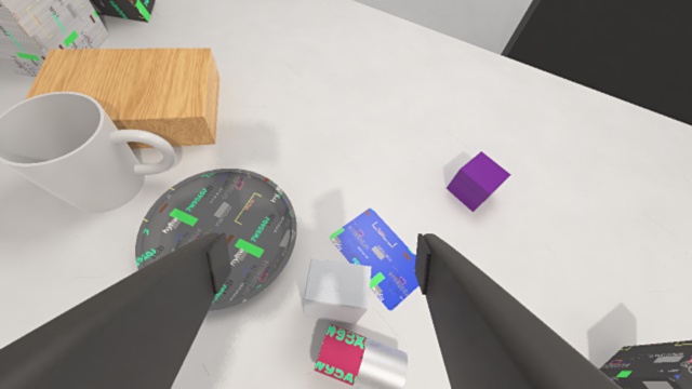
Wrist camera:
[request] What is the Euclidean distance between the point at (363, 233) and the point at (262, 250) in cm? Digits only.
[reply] 9.5
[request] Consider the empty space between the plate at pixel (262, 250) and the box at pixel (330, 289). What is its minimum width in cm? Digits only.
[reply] 2.4
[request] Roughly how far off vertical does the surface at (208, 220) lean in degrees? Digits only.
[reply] 90
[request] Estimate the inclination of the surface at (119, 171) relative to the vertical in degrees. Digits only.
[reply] 4
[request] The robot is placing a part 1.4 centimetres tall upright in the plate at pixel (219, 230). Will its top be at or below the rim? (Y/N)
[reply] N
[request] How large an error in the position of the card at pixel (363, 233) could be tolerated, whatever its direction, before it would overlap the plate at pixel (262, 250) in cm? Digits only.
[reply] 3.2
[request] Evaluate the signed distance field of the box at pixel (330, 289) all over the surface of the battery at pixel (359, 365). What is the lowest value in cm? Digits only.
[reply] 0.5
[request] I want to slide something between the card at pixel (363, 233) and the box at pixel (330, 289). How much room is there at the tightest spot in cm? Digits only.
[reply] 0.9
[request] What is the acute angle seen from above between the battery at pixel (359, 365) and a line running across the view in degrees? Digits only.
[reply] 19
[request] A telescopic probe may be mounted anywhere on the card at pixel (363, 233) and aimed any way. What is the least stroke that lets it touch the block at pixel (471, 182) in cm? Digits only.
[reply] 8.2
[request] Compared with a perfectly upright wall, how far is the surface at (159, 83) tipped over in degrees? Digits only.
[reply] 90
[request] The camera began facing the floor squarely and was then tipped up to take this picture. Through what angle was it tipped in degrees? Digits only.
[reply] 31
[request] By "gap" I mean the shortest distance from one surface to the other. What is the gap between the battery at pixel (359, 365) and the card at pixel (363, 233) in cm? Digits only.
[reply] 3.2
